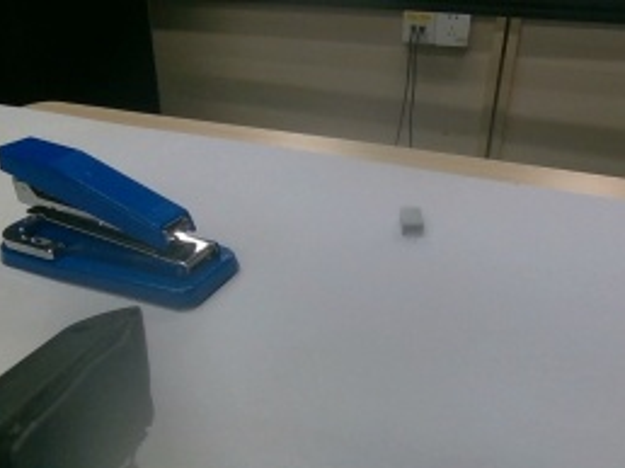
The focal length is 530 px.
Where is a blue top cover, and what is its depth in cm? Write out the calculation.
Pixel: (54, 166)
Endpoints: (85, 210), (106, 166)
Span in the image = sqrt((106 - 85)**2 + (210 - 166)**2) = 49 px
Actual span ~ 2.6 cm
Depth = focal length * actual span / span in the image = 530 * 2.6 / 49 = 28.1 cm
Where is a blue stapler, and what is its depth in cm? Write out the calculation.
Pixel: (102, 236)
Endpoints: (95, 287), (126, 177)
Span in the image = sqrt((126 - 95)**2 + (287 - 177)**2) = 114 px
Actual span ~ 5.8 cm
Depth = focal length * actual span / span in the image = 530 * 5.8 / 114 = 27.0 cm
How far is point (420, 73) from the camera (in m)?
1.394
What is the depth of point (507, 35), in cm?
130.3
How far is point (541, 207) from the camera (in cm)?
35.3
